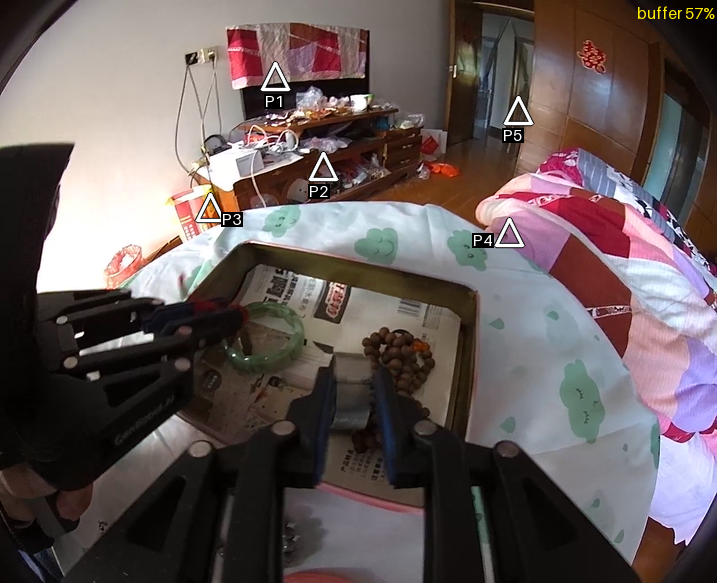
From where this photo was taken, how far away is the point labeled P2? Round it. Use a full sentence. The picture puts the point labeled P2 at a depth of 51 in.
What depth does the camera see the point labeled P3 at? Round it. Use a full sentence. The point labeled P3 lies at roughly 43 in from the camera.
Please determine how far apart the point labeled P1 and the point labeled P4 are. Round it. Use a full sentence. A string stretched from the point labeled P1 to the point labeled P4 would measure 51 in.
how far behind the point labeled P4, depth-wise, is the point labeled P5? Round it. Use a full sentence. The range offset of the point labeled P5 beyond the point labeled P4 is 87 in.
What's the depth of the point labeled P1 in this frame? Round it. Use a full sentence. From the lens, the point labeled P1 is about 37 in away.
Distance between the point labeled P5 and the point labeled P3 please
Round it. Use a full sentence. The segment joining the point labeled P5 and the point labeled P3 has a length of 163 in.
